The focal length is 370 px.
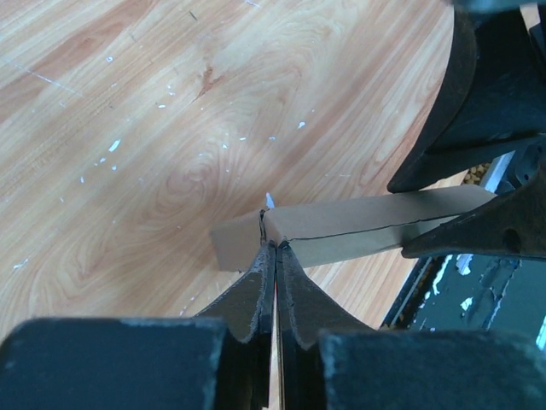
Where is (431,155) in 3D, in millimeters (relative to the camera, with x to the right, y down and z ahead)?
(67, -21, 155)

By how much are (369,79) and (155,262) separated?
0.709 feet

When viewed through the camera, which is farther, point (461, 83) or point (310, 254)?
point (310, 254)

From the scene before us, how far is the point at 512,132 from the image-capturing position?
5.74 inches

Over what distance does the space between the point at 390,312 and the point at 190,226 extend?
0.519 feet

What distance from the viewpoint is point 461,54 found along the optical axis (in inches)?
4.60

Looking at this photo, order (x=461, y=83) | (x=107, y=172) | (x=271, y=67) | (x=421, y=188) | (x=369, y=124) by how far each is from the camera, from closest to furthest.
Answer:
(x=461, y=83), (x=421, y=188), (x=107, y=172), (x=271, y=67), (x=369, y=124)

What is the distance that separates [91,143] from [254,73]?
117 millimetres

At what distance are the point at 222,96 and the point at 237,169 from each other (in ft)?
0.164

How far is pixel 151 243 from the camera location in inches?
8.43

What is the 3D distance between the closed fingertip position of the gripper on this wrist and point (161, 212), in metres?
0.098

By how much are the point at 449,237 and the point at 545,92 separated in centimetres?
6.0

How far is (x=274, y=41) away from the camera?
269 millimetres

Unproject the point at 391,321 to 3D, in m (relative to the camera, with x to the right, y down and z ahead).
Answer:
(0.087, 0.086, 0.269)

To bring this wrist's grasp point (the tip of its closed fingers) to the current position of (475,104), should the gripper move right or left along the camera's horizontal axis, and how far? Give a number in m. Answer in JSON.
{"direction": "right", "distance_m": 0.068}

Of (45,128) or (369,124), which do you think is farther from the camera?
(369,124)

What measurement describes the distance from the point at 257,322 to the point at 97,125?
18.4cm

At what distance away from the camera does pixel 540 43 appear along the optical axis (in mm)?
102

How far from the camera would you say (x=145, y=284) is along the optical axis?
8.24 inches

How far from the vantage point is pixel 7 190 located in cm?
19.2

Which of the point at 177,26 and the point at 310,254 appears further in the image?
the point at 177,26

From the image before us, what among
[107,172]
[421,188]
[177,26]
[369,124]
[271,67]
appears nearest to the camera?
[421,188]

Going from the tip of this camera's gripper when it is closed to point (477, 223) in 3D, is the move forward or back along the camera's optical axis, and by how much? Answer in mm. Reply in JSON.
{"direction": "back", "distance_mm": 21}

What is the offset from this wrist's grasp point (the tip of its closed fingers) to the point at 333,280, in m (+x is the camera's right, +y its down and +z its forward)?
(0.041, 0.033, 0.105)

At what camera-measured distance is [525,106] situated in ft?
0.423

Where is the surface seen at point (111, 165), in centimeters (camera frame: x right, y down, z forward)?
(-9.3, -2.3, 21.3)

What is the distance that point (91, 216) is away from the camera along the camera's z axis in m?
0.205
